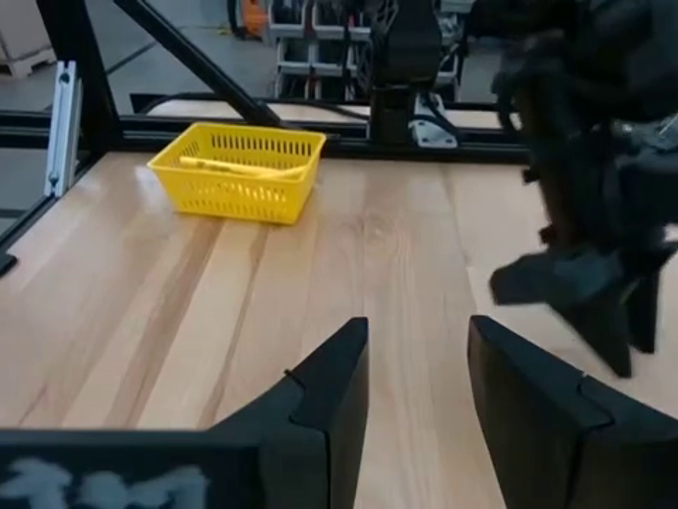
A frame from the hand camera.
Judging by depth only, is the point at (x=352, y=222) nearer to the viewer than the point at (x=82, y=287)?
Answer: Nope.
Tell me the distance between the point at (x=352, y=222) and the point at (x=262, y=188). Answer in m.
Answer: 0.10 meters.
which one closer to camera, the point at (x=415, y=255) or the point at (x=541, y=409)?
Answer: The point at (x=541, y=409).
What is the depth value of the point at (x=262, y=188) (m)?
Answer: 0.44 meters.
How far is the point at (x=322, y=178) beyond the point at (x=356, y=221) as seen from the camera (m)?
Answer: 0.07 meters.
